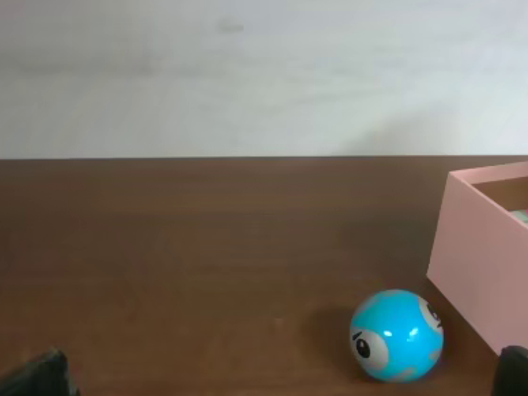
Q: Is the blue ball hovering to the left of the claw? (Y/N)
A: N
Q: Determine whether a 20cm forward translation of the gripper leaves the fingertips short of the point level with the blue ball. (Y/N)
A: N
